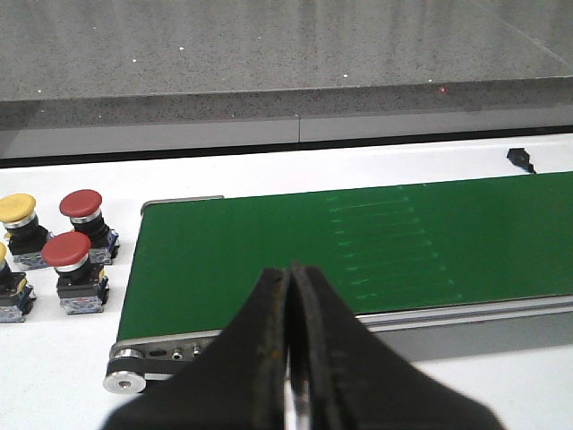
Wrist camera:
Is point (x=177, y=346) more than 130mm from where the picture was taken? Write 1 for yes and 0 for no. 1
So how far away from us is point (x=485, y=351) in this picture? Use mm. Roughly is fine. 373
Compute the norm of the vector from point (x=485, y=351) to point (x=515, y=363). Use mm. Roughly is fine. 23
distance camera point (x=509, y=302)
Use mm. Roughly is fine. 335
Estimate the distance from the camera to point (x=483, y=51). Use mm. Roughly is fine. 645
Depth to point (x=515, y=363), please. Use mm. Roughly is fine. 366
